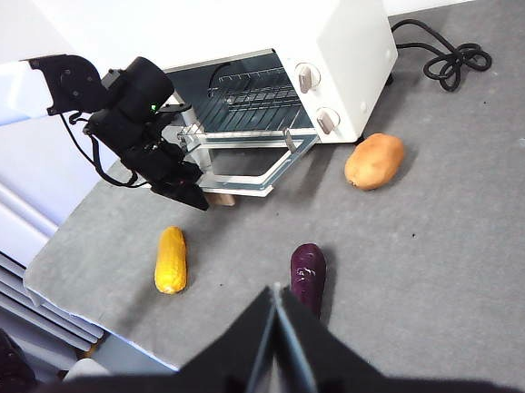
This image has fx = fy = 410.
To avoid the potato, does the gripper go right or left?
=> Left
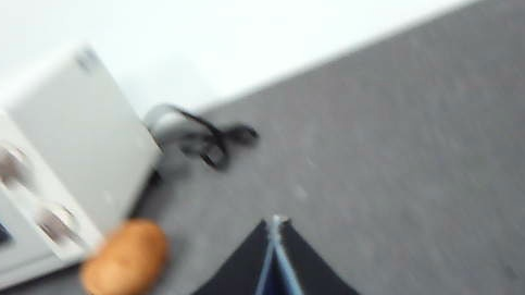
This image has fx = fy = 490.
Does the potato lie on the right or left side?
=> Left
